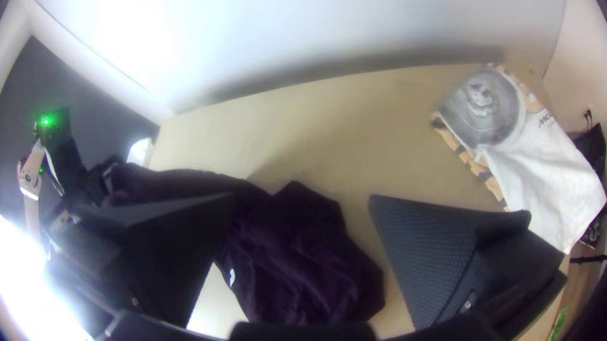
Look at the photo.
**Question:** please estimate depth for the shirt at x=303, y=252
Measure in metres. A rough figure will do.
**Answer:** 0.27 metres

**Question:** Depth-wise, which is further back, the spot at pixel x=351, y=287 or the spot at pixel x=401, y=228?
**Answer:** The spot at pixel x=351, y=287

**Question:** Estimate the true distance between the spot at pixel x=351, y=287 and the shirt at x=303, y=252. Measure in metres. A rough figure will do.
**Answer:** 0.09 metres

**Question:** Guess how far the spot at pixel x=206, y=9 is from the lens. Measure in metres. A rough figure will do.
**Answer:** 0.49 metres

